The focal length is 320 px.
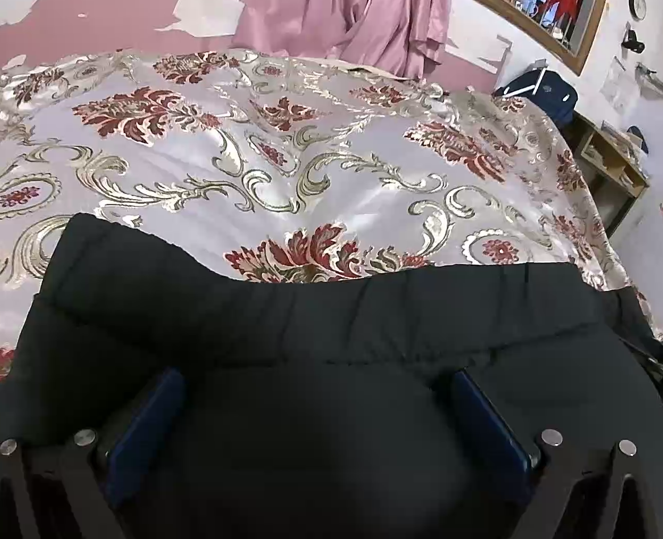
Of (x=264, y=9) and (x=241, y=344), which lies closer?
(x=241, y=344)

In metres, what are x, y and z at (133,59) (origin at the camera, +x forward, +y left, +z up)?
(0.511, 0.444, 0.488)

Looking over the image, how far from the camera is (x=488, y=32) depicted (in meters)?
0.884

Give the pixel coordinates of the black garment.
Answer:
(323,323)

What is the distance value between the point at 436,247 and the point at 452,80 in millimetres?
1095

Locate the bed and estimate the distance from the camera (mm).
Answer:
[271,167], 358 mm

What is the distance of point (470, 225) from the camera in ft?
1.003

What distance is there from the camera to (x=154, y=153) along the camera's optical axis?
262 mm

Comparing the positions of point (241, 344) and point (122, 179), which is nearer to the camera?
point (241, 344)

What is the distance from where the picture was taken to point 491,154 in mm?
435

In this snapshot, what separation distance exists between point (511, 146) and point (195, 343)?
1.063 m

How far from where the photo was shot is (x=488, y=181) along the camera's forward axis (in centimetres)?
35.7

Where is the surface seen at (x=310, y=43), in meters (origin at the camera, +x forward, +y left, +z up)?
(0.817, 0.057, 0.706)

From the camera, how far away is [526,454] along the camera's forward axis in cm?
6.1

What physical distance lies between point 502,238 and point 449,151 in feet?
0.485

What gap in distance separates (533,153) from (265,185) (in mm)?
924

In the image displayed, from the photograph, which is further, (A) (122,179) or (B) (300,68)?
(B) (300,68)

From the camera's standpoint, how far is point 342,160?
36.8cm

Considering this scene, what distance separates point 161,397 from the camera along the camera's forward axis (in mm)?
90
